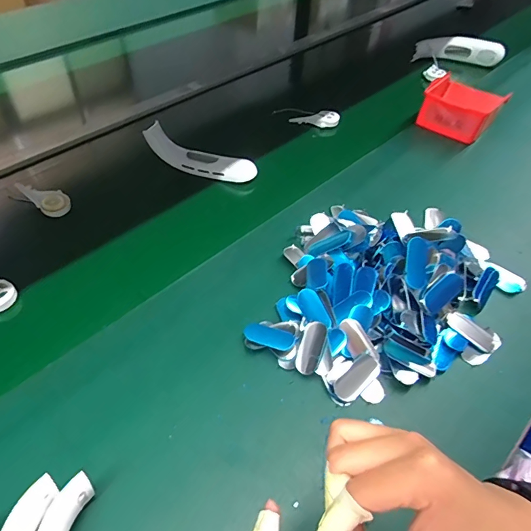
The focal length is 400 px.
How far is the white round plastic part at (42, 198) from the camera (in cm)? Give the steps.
Opposite edges: (19, 200), (71, 208)
Physical span ≈ 8.4 cm
Span in the image = √((71 − 19)² + (208 − 200)²) = 53 px
Depth = focal length × physical span / span in the image = 400 × 8.4 / 53 = 63.4 cm
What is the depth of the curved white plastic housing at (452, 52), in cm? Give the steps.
Opposite edges: (415, 48), (505, 55)
Physical span ≈ 22.5 cm
Span in the image = √((505 − 415)² + (55 − 48)²) = 90 px
Depth = focal length × physical span / span in the image = 400 × 22.5 / 90 = 100.0 cm
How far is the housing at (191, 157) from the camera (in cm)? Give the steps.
Opposite edges: (142, 131), (253, 179)
Physical span ≈ 20.9 cm
Span in the image = √((253 − 142)² + (179 − 131)²) = 121 px
Depth = focal length × physical span / span in the image = 400 × 20.9 / 121 = 69.1 cm
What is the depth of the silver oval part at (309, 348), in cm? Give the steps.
Opposite edges: (317, 322), (304, 375)
Physical span ≈ 6.1 cm
Span in the image = √((317 − 304)² + (375 − 322)²) = 55 px
Depth = focal length × physical span / span in the image = 400 × 6.1 / 55 = 44.4 cm
